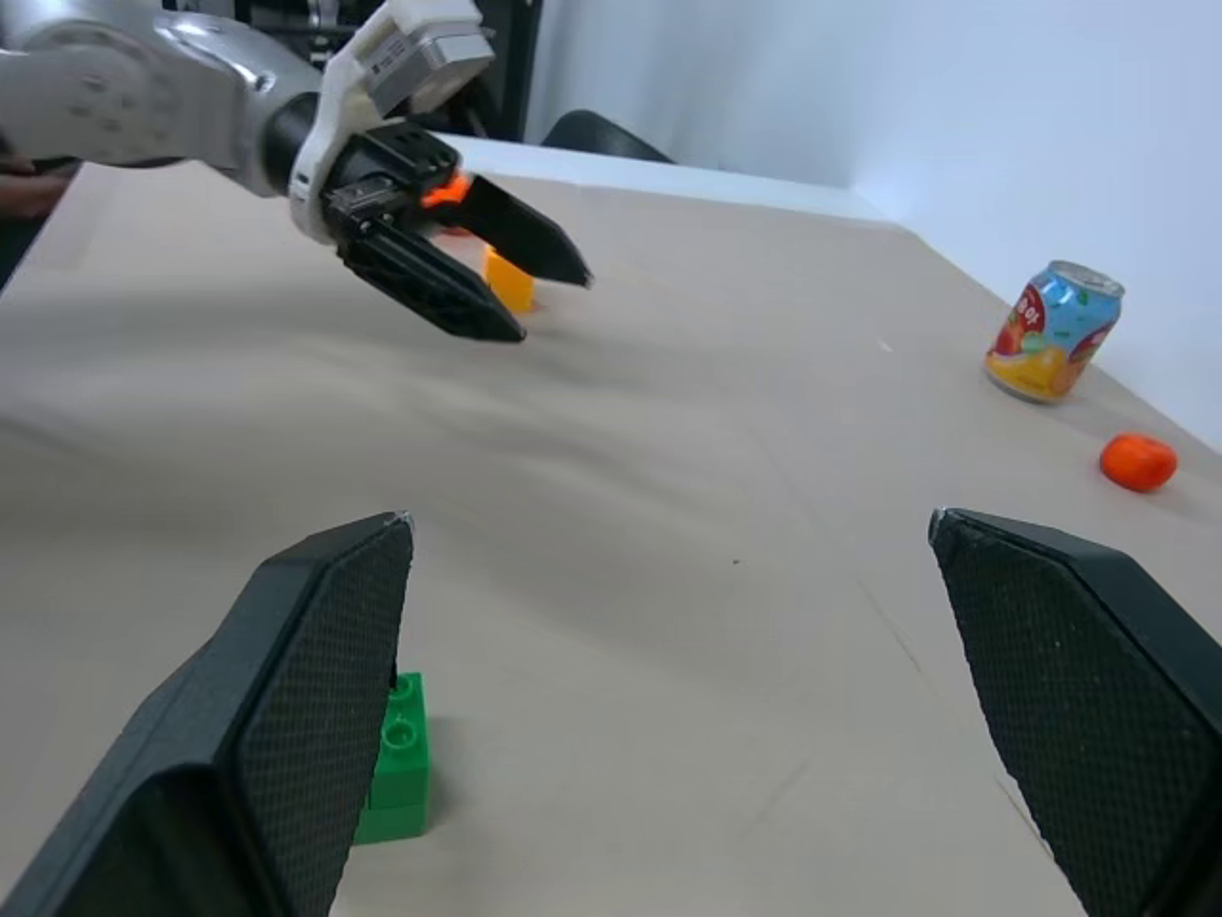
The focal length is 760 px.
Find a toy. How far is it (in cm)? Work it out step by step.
Position in the image: (1135, 459)
Endpoints: (1126, 485), (1150, 437)
Size in pixels = sqrt((1150 - 1126)^2 + (485 - 437)^2) = 54 px
Physical size ≈ 3.4 cm
Distance from the camera = focal length * physical size / size in pixels = 760 * 3.4 / 54 = 47.9 cm
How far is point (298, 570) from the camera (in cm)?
7.3
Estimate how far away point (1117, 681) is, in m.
0.066
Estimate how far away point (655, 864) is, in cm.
22.3
